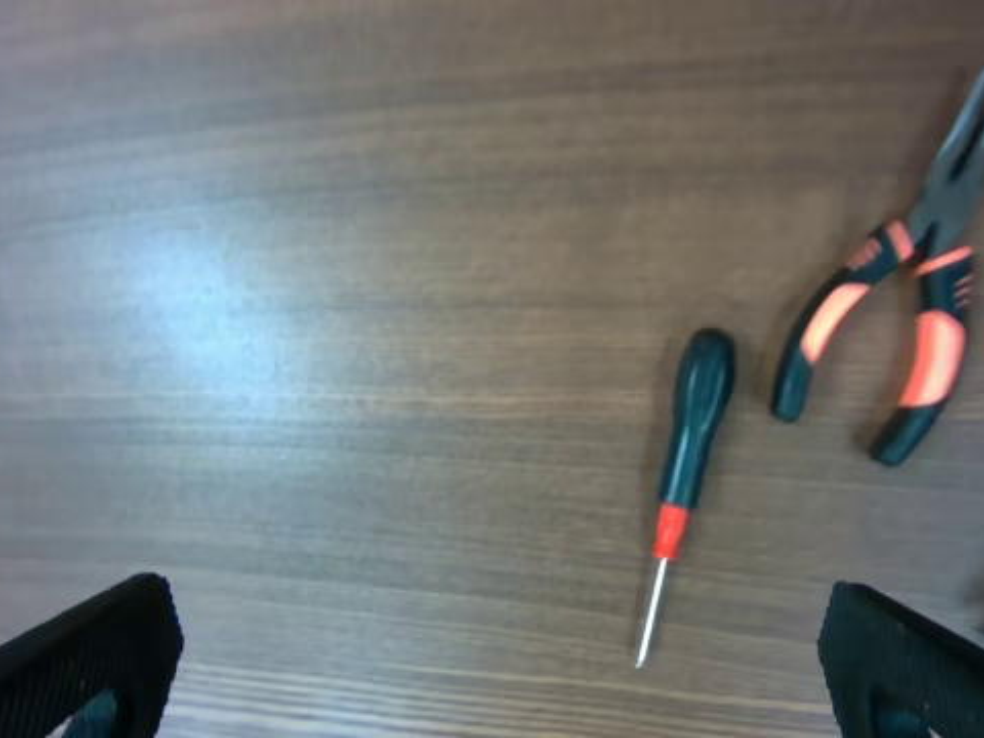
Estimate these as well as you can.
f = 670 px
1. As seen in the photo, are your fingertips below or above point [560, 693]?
above
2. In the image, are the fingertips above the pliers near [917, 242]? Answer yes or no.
no
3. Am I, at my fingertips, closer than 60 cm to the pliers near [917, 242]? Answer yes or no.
yes
